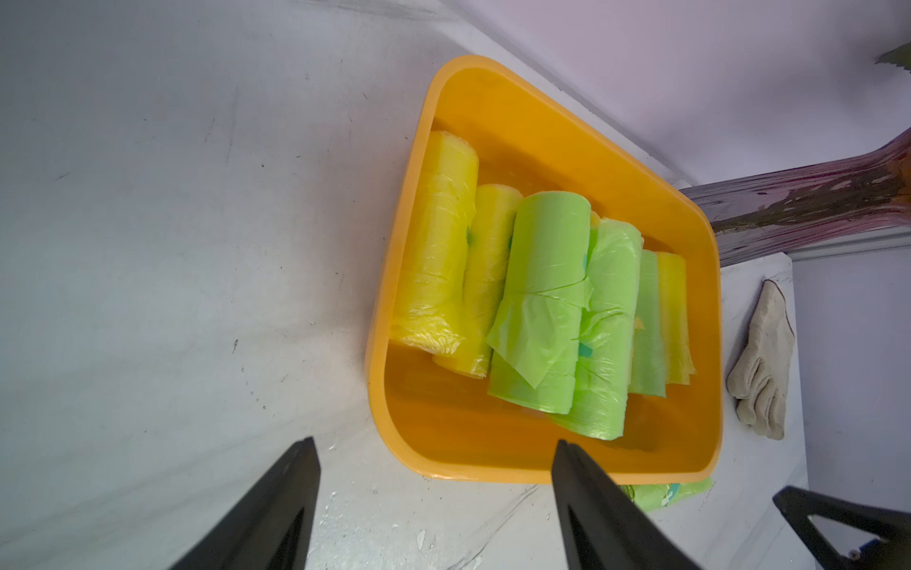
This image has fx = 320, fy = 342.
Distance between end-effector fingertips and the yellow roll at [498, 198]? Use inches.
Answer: 7.0 in.
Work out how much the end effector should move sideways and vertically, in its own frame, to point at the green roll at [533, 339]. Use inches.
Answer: 1.8 in to the right; 0.8 in down.
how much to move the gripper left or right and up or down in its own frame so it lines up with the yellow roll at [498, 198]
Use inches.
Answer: 1.4 in to the right; 1.3 in up.
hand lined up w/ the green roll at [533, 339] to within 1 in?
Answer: No.
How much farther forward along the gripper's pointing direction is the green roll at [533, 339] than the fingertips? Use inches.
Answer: 3.3 in.
